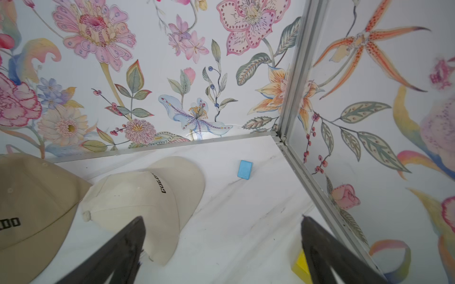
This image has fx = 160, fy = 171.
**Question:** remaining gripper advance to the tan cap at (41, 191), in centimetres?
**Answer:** 16.3 centimetres forward.

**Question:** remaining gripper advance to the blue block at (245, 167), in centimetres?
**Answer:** 25.8 centimetres forward.

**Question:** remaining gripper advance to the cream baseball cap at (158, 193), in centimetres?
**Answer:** 15.3 centimetres forward.

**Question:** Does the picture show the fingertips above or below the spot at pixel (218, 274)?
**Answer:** In the picture, the fingertips are above the spot at pixel (218, 274).

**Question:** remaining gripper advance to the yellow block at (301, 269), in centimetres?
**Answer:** 6.7 centimetres forward.

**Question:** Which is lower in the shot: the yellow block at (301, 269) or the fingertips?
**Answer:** In the shot, the yellow block at (301, 269) appears lower than the fingertips.

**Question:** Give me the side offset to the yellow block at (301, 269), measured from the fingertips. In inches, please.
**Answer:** 4.6 inches to the right, more or less.

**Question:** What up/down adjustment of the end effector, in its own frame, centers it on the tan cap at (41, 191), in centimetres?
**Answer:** The gripper's vertical error to the tan cap at (41, 191), expressed in its own frame, is 13.9 centimetres down.

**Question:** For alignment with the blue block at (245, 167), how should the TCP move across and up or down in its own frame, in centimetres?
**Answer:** In the gripper's frame, pointing the fingers straight at the blue block at (245, 167) calls for a shift of 5.5 centimetres to the right and 15.1 centimetres down.

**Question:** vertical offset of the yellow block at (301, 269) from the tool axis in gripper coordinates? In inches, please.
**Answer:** In the tool frame, the vertical correction needed to align with the yellow block at (301, 269) is 7.2 inches down.

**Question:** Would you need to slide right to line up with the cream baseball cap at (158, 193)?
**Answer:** No.

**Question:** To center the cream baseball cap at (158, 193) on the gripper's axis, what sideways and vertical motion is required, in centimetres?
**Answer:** Move 11.8 centimetres to the left and 12.9 centimetres down.

